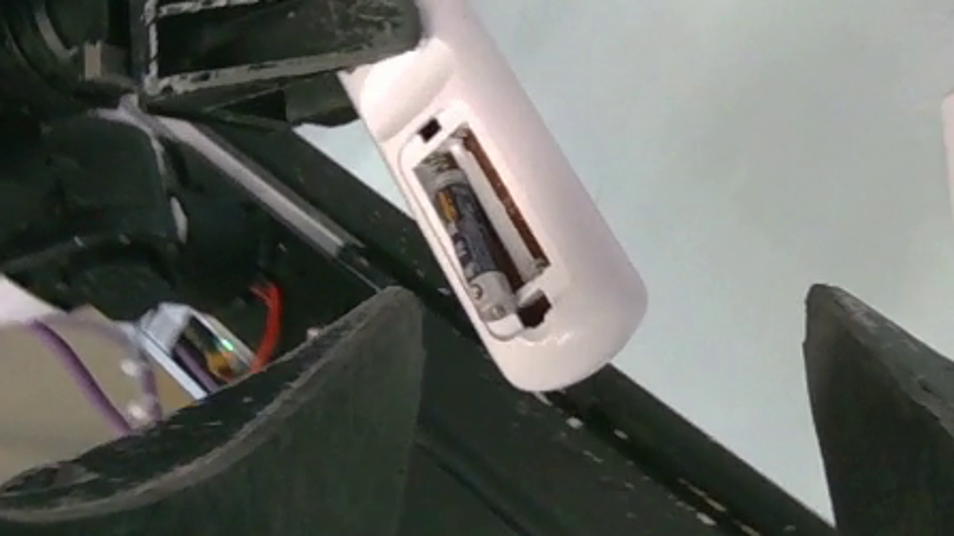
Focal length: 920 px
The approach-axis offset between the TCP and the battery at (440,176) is 7.8 cm.
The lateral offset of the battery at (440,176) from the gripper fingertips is 4.6 cm to the left.
